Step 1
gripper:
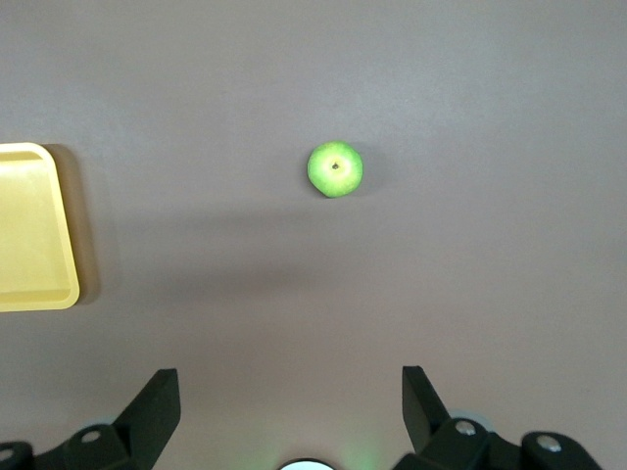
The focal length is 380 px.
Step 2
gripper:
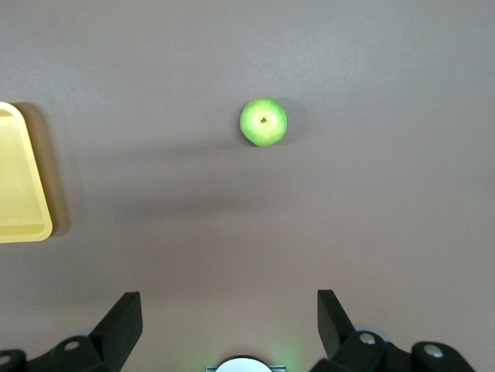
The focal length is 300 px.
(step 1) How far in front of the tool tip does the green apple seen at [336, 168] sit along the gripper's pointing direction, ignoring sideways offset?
In the gripper's forward direction, the gap from the tips to the green apple seen at [336, 168] measures 366 millimeters.

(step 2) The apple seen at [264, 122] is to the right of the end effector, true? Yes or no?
Yes

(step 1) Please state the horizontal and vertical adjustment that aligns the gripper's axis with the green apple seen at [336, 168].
In the wrist camera view, aligning the jaws with the green apple seen at [336, 168] takes a move of 42 millimeters right and 110 millimeters up.

